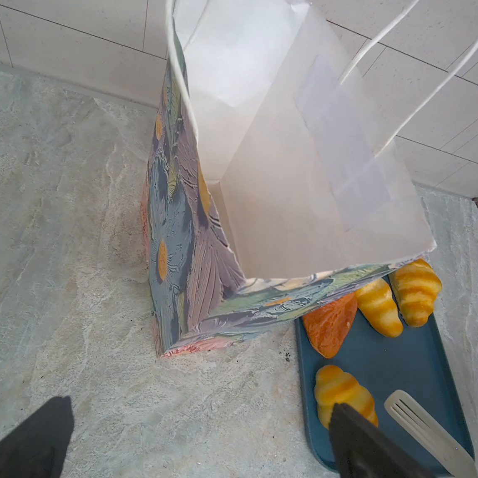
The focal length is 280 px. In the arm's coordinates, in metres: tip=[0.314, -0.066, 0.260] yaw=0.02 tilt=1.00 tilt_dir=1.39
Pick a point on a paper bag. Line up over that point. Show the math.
Paper bag: pixel (183, 261)
Spot straight below the gripper: (131, 417)
Offset right in the image ~ 0.008 m
Offset up in the image ~ 0.083 m
Image right, in the arm's axes = (cos(yaw), sin(yaw)) = (cos(0.02), sin(0.02)) = (1.000, 0.020)
Image up, in the arm's axes = (-sin(yaw), cos(yaw)) = (-0.020, 1.000)
Move = offset right * image right + offset up * image up = 0.008 * (1.000, 0.020) + 0.083 * (-0.020, 1.000) = (0.006, 0.083) m
Target = tip + move = (0.314, -0.066) + (0.006, 0.083) = (0.320, 0.017) m
Distance to move = sqrt(0.006**2 + 0.083**2) = 0.083 m
Lined up before moving (within 0.02 m)? 0.083 >= 0.02, so no
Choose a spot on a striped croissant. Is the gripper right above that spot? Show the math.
Striped croissant: pixel (341, 391)
Spot straight below the gripper: (131, 417)
Offset right in the image ~ 0.247 m
Offset up in the image ~ 0.021 m
Image right, in the arm's axes = (cos(yaw), sin(yaw)) = (cos(0.02), sin(0.02)) = (1.000, 0.020)
Image up, in the arm's axes = (-sin(yaw), cos(yaw)) = (-0.020, 1.000)
Move = offset right * image right + offset up * image up = 0.247 * (1.000, 0.020) + 0.021 * (-0.020, 1.000) = (0.247, 0.026) m
Target = tip + move = (0.314, -0.066) + (0.247, 0.026) = (0.561, -0.040) m
Distance to move = sqrt(0.247**2 + 0.026**2) = 0.248 m
Lined up (within 0.02 m)? 0.248 >= 0.02, so no
